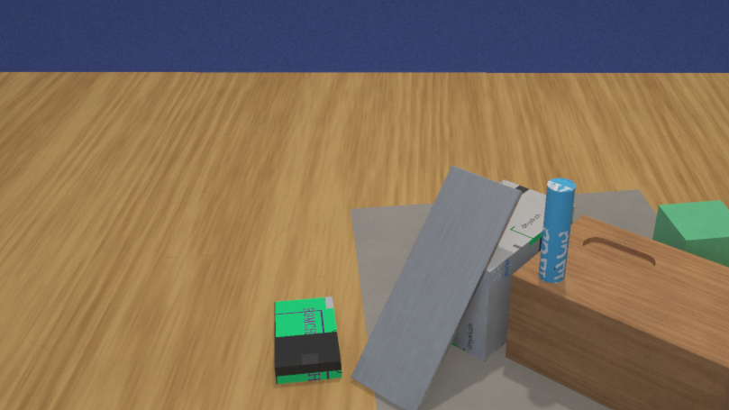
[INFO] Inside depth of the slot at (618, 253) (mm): 4
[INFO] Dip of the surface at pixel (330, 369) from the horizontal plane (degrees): 90
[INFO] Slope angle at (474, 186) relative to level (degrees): 47
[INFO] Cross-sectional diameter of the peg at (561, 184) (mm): 16
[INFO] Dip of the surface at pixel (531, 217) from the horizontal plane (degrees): 0
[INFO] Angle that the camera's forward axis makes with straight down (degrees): 59
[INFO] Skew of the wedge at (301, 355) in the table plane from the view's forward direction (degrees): 5
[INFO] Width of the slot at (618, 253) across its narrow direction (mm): 20
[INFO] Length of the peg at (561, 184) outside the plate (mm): 65
